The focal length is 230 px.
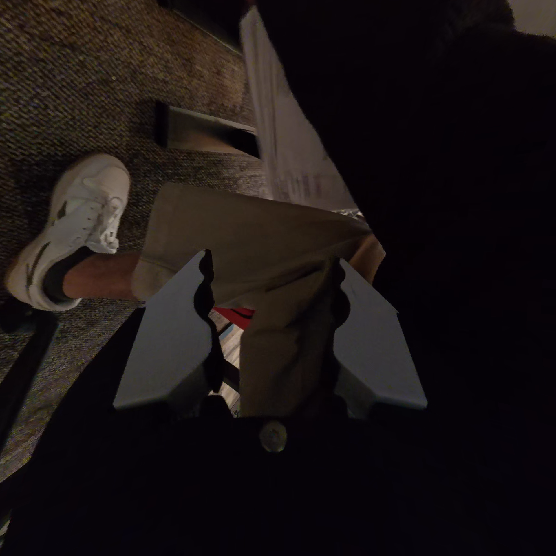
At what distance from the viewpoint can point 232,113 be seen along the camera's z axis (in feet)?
2.07

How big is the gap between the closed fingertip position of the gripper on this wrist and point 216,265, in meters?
0.07

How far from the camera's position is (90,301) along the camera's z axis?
536 millimetres

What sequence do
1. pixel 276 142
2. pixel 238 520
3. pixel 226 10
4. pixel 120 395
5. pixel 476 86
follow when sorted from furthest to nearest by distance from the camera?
pixel 226 10, pixel 276 142, pixel 476 86, pixel 120 395, pixel 238 520

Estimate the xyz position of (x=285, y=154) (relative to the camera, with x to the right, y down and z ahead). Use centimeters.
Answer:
(0.6, -9.6, 18.2)

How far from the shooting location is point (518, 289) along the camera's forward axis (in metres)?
0.11

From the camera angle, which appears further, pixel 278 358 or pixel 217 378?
pixel 278 358

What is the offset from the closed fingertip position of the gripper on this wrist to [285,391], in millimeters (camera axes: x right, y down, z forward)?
(5, 90, 3)

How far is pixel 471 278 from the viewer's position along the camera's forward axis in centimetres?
12.2

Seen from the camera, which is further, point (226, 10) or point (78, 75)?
point (226, 10)

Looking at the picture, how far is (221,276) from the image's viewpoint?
0.20m

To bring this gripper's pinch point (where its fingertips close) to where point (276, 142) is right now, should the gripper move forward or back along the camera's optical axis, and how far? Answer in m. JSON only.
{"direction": "forward", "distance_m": 0.028}

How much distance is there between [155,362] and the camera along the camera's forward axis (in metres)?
0.07

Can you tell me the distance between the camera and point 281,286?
7.12 inches

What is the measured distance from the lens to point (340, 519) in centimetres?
4.0

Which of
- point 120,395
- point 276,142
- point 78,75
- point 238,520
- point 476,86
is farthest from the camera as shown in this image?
point 78,75

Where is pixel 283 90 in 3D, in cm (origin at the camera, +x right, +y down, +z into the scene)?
(0.3, -12.7, 15.8)

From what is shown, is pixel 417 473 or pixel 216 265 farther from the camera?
pixel 216 265

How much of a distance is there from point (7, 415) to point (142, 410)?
488mm

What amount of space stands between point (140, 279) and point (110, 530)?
0.24m

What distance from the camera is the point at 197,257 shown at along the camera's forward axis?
4.75 inches

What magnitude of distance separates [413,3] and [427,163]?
0.304ft

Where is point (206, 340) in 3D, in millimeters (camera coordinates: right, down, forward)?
(-23, 21, 77)

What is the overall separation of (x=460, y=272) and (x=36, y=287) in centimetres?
54.0

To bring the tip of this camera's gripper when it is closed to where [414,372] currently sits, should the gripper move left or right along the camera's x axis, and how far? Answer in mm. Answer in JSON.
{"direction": "right", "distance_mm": 40}

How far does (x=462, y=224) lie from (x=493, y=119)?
56mm

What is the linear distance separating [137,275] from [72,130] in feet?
1.00
